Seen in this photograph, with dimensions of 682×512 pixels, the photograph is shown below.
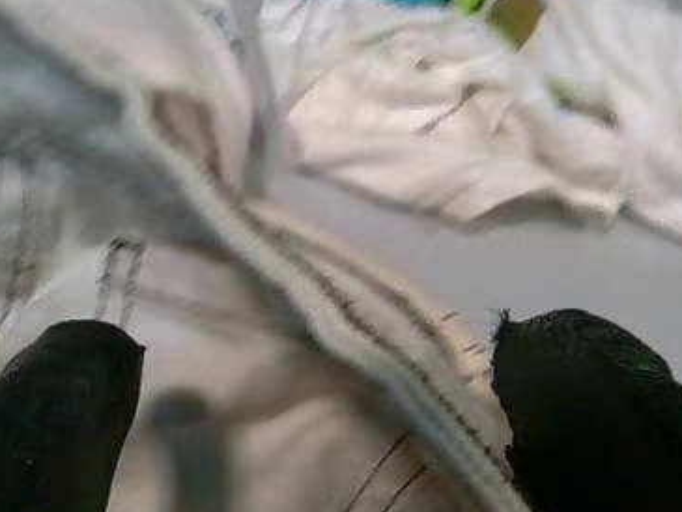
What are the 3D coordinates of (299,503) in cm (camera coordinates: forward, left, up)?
(12.5, 0.7, -4.1)

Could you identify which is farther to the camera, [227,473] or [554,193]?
[554,193]

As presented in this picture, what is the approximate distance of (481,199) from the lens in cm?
29.7

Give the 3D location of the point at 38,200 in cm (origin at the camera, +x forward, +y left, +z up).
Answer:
(13.3, 5.6, 1.0)

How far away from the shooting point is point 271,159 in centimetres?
30.2

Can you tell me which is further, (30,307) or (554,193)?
(554,193)

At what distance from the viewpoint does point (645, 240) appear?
32.7cm

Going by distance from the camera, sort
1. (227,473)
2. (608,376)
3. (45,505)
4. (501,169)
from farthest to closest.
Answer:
(501,169)
(227,473)
(608,376)
(45,505)

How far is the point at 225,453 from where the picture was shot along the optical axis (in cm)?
12.8

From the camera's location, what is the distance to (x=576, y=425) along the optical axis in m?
0.085

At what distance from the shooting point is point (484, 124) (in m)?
0.311

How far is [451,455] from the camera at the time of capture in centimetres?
8.9

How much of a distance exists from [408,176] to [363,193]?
0.75 inches

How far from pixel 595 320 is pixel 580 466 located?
2.2 cm

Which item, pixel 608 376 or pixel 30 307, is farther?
pixel 30 307

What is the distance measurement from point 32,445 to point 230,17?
0.994 feet

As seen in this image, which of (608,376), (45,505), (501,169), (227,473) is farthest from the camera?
(501,169)

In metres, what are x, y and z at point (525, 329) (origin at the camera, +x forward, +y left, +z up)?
(0.100, -0.023, -0.010)

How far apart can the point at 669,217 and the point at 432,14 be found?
132mm

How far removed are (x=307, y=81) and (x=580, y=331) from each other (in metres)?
0.243

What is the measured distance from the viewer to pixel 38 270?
0.135m

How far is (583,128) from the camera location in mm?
313
